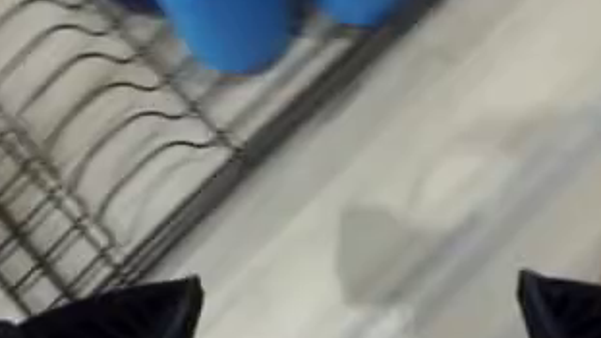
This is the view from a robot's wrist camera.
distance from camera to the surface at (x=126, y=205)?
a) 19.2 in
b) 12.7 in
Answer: a) 19.2 in
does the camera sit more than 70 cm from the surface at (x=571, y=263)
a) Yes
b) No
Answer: b) No
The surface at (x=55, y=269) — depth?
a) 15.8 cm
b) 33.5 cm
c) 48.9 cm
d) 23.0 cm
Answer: c) 48.9 cm
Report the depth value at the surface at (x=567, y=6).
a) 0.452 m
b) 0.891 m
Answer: a) 0.452 m
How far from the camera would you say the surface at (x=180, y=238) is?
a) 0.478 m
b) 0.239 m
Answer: a) 0.478 m
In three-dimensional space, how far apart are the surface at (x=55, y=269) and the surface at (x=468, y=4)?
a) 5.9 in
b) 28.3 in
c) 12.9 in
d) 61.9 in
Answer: c) 12.9 in
